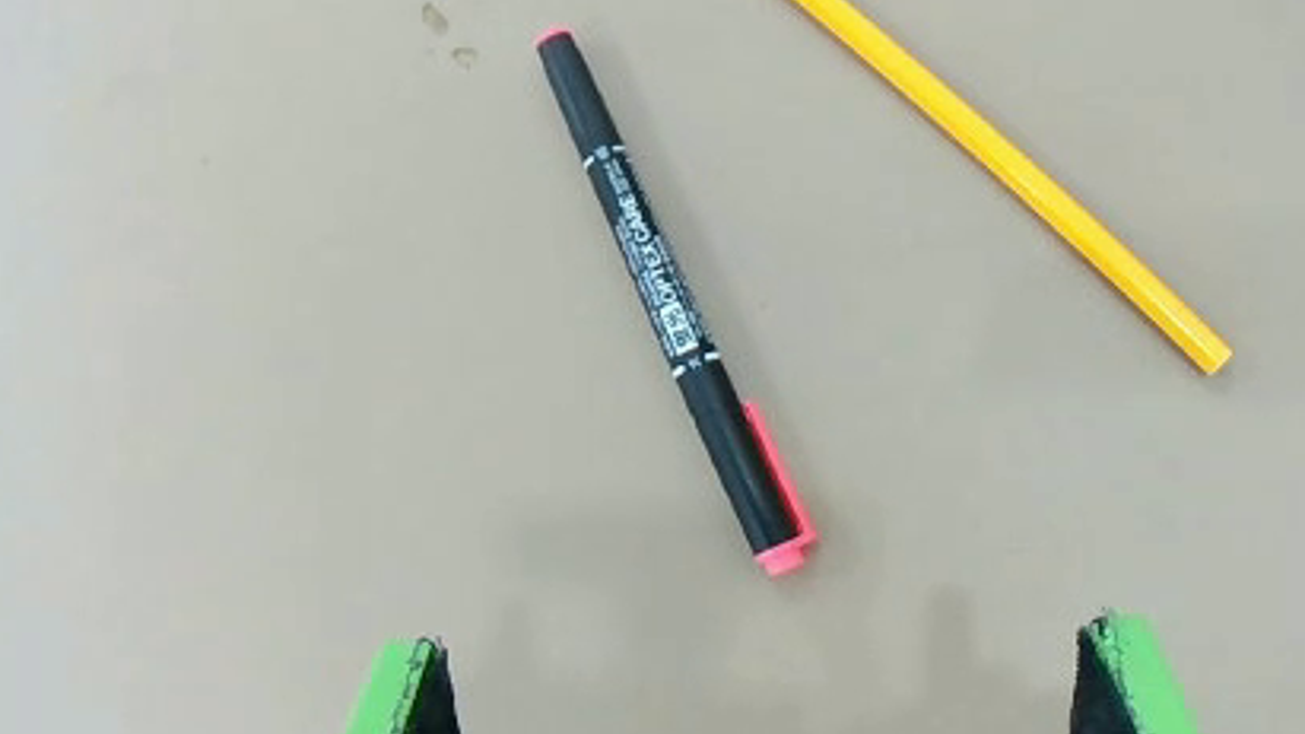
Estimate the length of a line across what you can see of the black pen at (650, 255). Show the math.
Real span: about 13.3 cm
Opposite edges: (549, 33), (793, 568)
Span in pixels = sqrt((793 - 549)^2 + (568 - 33)^2) = 588 px
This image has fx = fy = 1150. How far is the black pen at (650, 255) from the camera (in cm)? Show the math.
Distance from the camera = focal length * real span / span in pixels = 1150 * 13.3 / 588 = 26.0 cm
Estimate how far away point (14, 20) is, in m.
0.30
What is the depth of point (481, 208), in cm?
26.7
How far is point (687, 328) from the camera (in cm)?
24.6
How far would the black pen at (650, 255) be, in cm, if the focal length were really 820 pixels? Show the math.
Distance from the camera = focal length * real span / span in pixels = 820 * 13.3 / 588 = 18.5 cm
